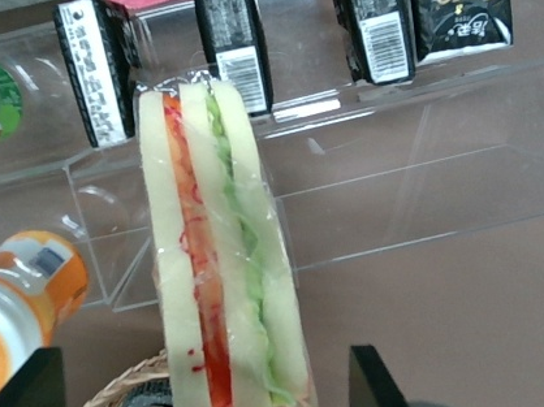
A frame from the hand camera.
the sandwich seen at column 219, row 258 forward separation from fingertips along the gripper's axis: 36 mm
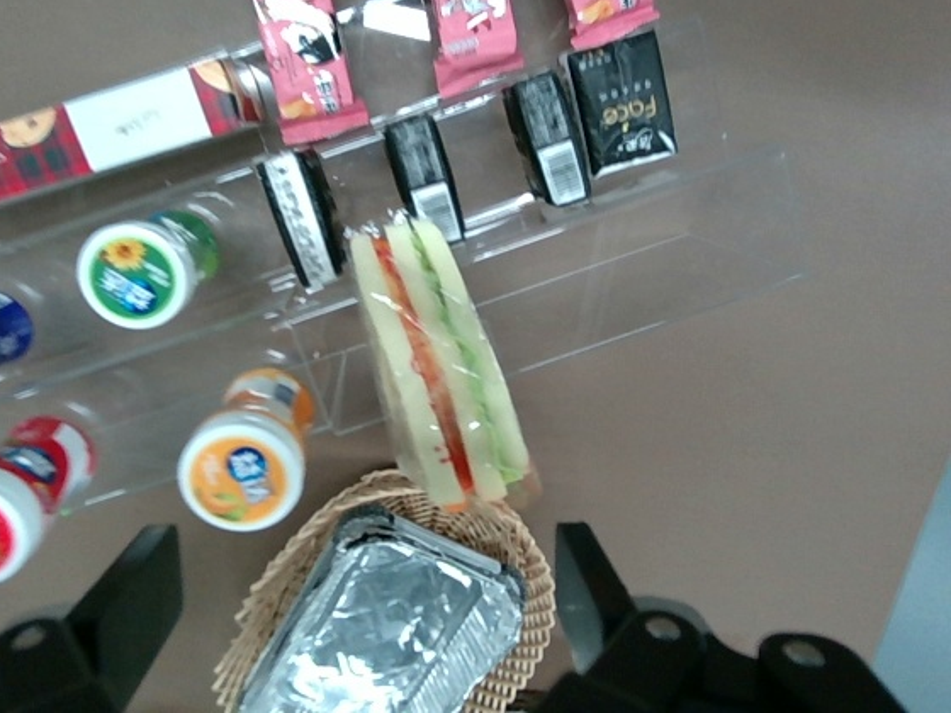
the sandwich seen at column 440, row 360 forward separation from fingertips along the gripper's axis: 153 mm
